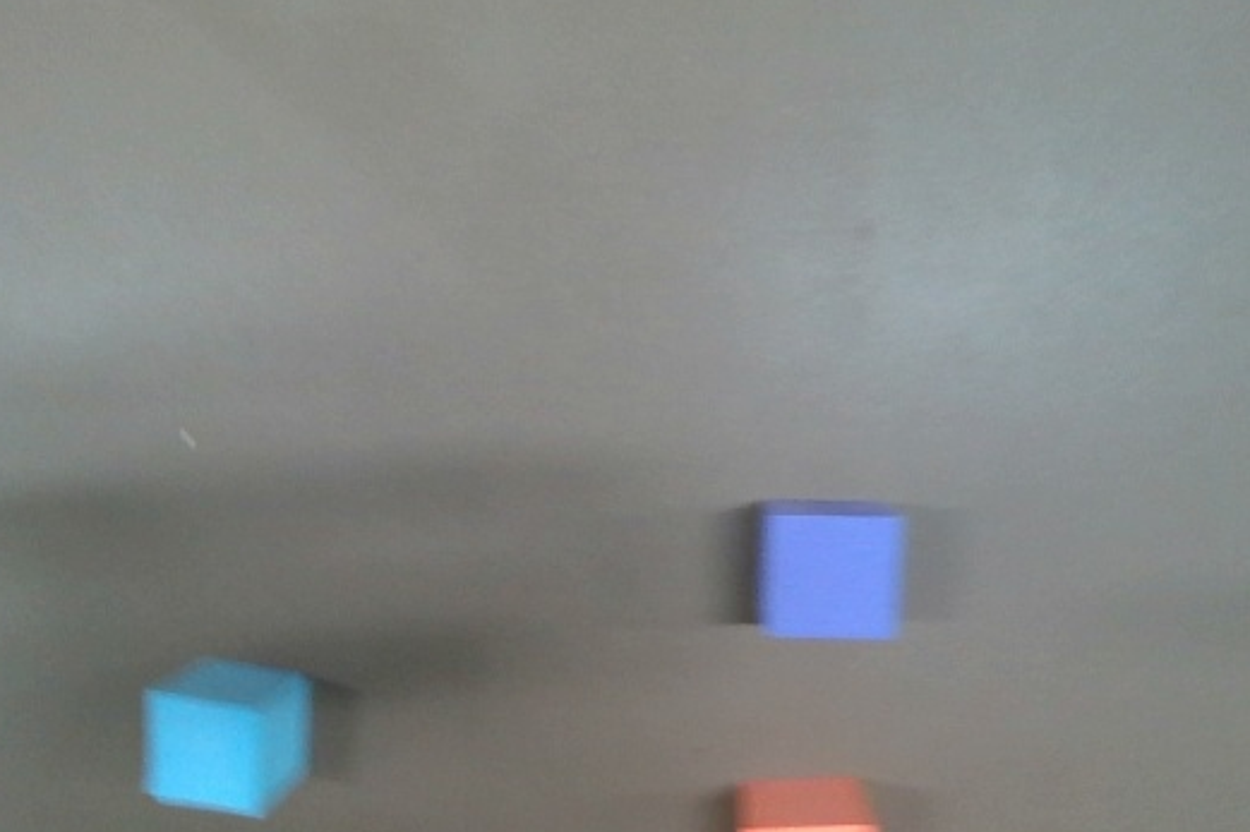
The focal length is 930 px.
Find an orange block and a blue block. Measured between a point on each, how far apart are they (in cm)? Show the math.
Orange block: pixel (804, 828), depth ~ 46.8 cm
Blue block: pixel (229, 725), depth ~ 47.7 cm
Difference across the image ~ 29.9 cm
Depth difference = 47.7 - 46.8 = 0.9 cm
Distance = sqrt(difference across the image**2 + depth difference**2) = sqrt(29.9**2 + 0.9**2) = 29.9 cm
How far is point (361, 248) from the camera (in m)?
0.484
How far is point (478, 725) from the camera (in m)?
0.531
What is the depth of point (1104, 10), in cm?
43.5
